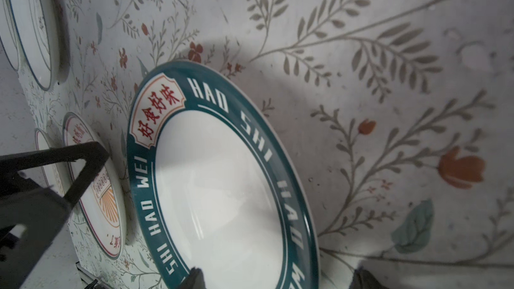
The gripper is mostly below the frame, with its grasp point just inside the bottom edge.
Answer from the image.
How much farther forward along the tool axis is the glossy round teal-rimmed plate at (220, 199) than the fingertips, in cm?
5.3 centimeters.

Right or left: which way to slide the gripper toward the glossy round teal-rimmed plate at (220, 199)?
Left.

